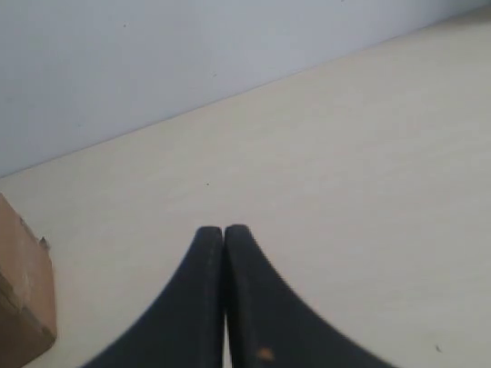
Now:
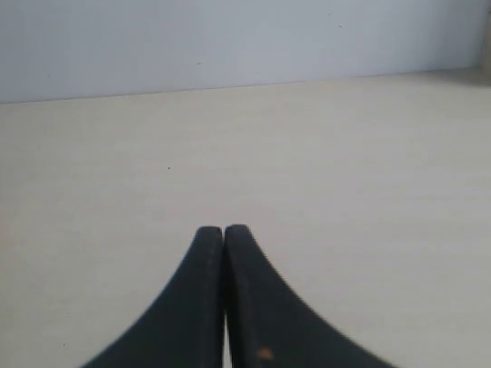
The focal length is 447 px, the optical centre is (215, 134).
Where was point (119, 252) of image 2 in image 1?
hidden
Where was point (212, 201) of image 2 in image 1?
[256, 206]
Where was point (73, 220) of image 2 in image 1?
[129, 257]
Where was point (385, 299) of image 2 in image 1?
[454, 264]
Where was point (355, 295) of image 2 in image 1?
[421, 267]
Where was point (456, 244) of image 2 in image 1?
out of view
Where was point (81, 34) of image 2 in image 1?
[96, 78]
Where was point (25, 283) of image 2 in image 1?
[98, 328]
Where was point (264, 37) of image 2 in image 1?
[269, 33]
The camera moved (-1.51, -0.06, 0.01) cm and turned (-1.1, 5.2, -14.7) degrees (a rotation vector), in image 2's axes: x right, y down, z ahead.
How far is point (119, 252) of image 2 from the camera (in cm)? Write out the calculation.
In image 1: hidden, so can't triangulate
Depth by eye ≈ 40.5 cm
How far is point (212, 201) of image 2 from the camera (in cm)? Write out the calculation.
In image 1: (256, 206)
Lens distortion: small
With the camera's turn undone = (256, 206) rotated by (1.1, -5.2, 14.7) degrees = (197, 200)
Parallax in x = 197 − 212 = -15 px
Pixels from centre = 197 − 215 = -18 px
Depth = (focal length × move right − pixels from centre × move ahead) ÷ parallax = (447 × (-1.51) − (-18) × 0.01) ÷ (-15) = (-674.97 − (-0.18)) ÷ (-15) = -674.79 ÷ (-15) = 45.0 cm
